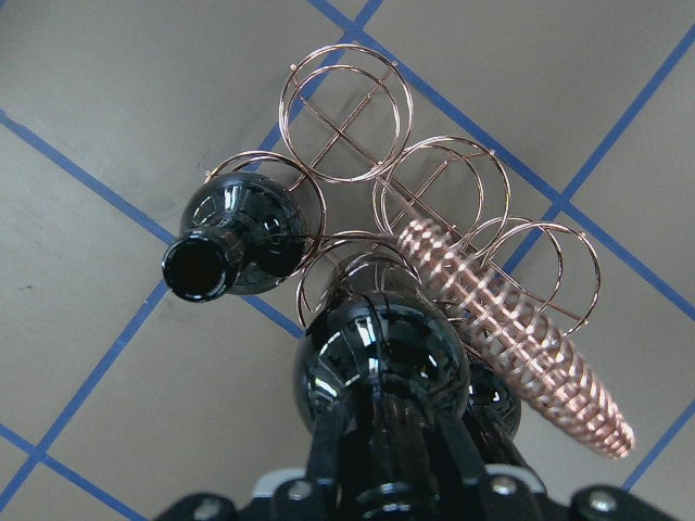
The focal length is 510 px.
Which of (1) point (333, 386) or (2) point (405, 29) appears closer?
(1) point (333, 386)

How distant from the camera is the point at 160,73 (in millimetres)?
427

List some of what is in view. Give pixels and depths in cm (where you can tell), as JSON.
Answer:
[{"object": "coiled handle", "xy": [510, 325]}, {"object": "held bottle", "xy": [381, 370], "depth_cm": 17.9}]

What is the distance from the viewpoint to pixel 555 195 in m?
0.459

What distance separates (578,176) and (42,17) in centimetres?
48.0

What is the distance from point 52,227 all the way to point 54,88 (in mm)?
118

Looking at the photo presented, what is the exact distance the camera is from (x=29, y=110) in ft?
1.398

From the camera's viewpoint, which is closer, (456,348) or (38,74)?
(456,348)

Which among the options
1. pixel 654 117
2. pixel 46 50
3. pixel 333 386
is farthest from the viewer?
pixel 654 117

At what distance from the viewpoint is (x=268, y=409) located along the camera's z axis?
47.5 cm

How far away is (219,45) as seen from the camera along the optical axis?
1.397 ft

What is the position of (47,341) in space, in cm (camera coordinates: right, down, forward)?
(-27.4, 7.3, 45.6)

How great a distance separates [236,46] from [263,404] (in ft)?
1.050

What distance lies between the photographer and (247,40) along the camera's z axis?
0.426 metres

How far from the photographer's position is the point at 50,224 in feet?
1.446

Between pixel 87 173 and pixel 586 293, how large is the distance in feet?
1.517

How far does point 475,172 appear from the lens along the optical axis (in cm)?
44.9

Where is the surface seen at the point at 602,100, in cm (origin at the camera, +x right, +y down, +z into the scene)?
(22.4, -14.3, 44.8)
